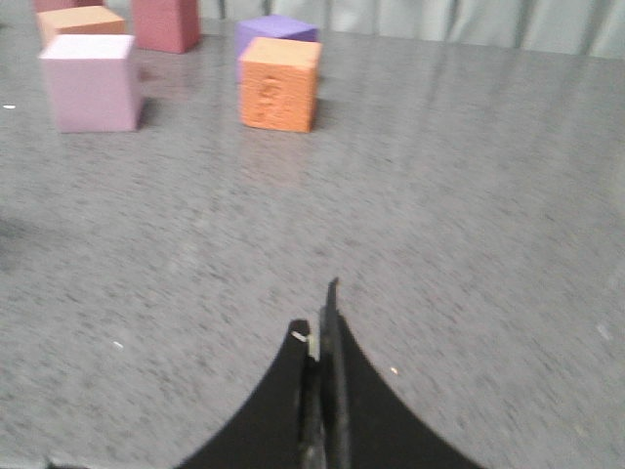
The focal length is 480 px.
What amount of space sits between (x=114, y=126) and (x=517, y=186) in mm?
325

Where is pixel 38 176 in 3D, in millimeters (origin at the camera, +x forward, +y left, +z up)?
(342, 191, 33)

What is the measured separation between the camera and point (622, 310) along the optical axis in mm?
267

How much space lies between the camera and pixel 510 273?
0.941 feet

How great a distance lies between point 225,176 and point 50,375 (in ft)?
0.599

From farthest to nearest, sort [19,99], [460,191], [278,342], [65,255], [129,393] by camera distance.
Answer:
[19,99] > [460,191] > [65,255] > [278,342] > [129,393]

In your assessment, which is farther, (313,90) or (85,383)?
(313,90)

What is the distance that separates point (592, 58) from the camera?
0.647 metres

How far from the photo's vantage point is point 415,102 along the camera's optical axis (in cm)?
49.3

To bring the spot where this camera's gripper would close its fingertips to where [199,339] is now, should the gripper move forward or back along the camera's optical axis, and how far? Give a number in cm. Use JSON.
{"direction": "forward", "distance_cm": 11.8}

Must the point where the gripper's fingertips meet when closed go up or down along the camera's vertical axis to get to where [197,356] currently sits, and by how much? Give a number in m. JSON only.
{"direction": "down", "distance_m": 0.030}

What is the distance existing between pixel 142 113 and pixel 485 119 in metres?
0.322

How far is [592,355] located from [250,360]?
16.8 centimetres

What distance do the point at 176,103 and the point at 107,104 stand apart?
0.080 metres

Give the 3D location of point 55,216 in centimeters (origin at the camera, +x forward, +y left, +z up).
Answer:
(30.7, 16.1, 0.4)

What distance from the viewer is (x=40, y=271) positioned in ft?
0.875

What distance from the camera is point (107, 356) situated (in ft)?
0.735

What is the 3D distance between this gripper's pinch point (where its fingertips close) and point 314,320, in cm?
13.3

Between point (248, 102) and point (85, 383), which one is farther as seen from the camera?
point (248, 102)

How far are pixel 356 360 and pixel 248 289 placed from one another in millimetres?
178

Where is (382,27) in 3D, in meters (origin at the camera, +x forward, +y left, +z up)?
(0.676, -0.102, 0.273)

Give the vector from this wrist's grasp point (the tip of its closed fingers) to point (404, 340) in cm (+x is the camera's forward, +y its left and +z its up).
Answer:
(12.4, -4.5, -2.7)

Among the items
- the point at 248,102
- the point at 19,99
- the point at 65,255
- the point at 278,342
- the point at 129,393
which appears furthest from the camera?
the point at 19,99

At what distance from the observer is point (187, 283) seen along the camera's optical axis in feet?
0.867

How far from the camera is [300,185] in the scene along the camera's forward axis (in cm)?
35.3

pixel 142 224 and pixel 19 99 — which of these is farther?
pixel 19 99

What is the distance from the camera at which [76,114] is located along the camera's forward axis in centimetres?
38.8
